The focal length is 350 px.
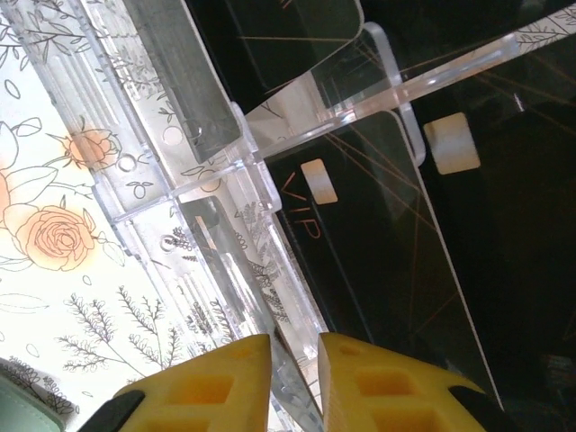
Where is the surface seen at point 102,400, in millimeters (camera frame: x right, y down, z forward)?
(-83, 81, 152)

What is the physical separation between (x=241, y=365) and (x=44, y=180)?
11.8 cm

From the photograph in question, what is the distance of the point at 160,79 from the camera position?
0.14m

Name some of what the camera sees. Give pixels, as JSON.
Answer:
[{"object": "clear tray", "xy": [170, 117]}, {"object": "black credit cards", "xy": [387, 270]}]

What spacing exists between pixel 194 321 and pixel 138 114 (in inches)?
3.57

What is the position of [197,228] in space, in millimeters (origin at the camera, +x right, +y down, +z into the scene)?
(-40, 5, 150)

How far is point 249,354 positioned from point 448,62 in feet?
0.24

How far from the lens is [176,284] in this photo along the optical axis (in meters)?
0.15

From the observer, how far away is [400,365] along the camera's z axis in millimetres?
71

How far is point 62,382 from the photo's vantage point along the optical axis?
0.15m

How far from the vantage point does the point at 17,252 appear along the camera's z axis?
0.456 feet

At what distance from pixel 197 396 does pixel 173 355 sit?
9.3 centimetres

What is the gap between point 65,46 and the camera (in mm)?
133

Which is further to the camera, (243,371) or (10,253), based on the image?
(10,253)

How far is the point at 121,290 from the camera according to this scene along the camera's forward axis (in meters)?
0.15

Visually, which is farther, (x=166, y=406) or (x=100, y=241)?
(x=100, y=241)

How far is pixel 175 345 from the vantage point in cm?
15.5

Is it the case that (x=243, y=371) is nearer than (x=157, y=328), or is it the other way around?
(x=243, y=371)
